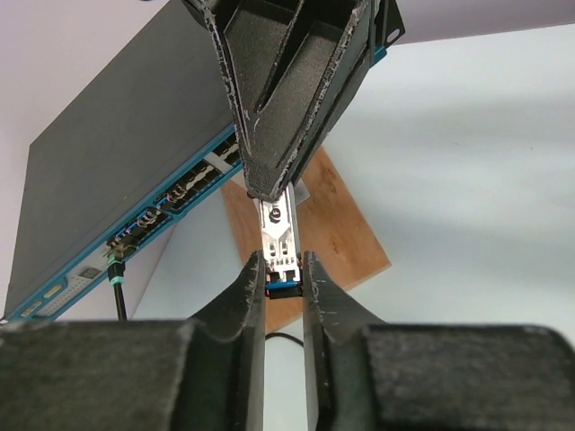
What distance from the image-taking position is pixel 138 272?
0.700 m

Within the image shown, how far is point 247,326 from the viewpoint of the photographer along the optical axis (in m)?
0.074

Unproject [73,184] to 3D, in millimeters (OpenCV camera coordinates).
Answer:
(-242, -38, 387)

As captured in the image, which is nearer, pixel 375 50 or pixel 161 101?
pixel 375 50

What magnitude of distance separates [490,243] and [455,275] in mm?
58

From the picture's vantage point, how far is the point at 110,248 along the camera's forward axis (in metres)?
0.325

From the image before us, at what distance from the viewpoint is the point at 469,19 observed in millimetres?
580

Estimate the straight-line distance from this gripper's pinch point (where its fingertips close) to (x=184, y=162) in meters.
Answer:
0.180

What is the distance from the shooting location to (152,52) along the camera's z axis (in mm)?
419

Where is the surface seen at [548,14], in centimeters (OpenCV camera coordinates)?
(38.9, -30.7, 52.6)

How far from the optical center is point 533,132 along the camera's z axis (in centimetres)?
46.6

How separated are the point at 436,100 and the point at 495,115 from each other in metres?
0.094

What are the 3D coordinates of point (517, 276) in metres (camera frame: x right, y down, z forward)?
(0.269, 0.068, 0.412)

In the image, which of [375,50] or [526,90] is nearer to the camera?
[375,50]

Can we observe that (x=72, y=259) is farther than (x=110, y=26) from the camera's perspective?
No

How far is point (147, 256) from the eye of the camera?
71.0 centimetres

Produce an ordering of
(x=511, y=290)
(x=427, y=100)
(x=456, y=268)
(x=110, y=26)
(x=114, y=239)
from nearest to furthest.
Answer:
(x=114, y=239) < (x=511, y=290) < (x=456, y=268) < (x=427, y=100) < (x=110, y=26)

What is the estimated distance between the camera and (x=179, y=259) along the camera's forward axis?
2.303ft

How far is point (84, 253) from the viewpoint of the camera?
12.81 inches

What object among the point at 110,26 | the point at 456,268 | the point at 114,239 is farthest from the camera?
the point at 110,26

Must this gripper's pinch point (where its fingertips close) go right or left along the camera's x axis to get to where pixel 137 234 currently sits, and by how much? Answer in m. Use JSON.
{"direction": "left", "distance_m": 0.138}

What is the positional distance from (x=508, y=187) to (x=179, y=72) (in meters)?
0.426

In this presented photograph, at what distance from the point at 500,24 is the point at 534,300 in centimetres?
44.9

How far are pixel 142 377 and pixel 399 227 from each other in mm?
505

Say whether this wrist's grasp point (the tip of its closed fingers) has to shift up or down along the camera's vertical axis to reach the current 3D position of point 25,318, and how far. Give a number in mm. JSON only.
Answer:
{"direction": "down", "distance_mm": 86}

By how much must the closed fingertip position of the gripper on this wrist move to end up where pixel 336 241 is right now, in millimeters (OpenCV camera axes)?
(72, 18, 387)

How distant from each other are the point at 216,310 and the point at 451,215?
0.459 meters
